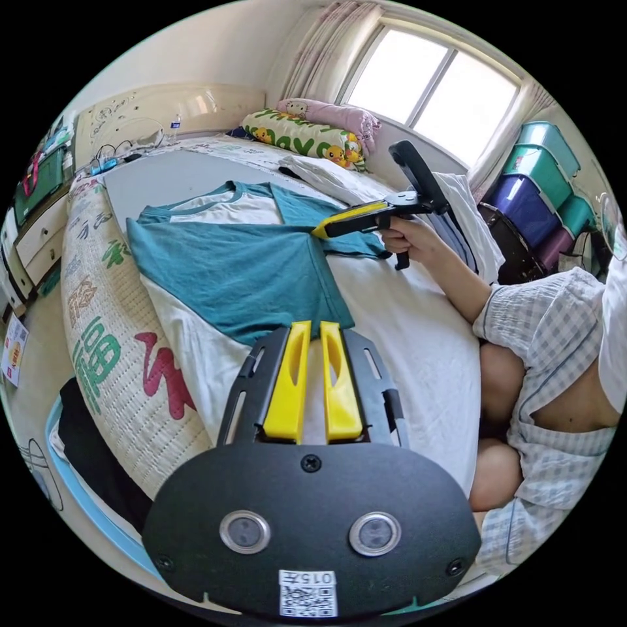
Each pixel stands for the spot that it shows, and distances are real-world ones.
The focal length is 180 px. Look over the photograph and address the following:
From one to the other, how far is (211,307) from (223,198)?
10.42 inches

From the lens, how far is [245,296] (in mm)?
182

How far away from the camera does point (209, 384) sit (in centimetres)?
12.7

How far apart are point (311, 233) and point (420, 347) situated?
0.231 meters

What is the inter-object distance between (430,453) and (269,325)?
0.198 meters

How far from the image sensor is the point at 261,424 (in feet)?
0.201

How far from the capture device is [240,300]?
6.98 inches

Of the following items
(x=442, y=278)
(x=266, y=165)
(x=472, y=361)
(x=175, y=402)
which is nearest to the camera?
(x=175, y=402)

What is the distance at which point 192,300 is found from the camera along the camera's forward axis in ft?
0.528

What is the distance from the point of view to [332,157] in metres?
0.872

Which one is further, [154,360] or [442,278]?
[442,278]

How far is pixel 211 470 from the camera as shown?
40 mm

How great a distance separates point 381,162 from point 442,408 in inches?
70.84

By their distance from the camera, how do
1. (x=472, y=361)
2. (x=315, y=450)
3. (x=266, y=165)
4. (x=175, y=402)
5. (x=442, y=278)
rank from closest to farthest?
(x=315, y=450) → (x=175, y=402) → (x=472, y=361) → (x=442, y=278) → (x=266, y=165)

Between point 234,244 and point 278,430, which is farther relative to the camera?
point 234,244

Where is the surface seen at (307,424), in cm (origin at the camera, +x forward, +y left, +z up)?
(13.2, 0.6, -8.4)

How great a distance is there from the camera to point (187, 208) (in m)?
0.236

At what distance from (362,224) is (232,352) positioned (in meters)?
0.217

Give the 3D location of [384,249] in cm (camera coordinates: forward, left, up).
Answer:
(30.2, -12.4, 12.6)

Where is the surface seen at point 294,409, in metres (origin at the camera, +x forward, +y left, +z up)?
(0.067, 0.008, -0.036)

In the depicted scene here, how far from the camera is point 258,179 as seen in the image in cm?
39.2

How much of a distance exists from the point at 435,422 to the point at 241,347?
205mm

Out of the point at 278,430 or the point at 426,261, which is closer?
the point at 278,430
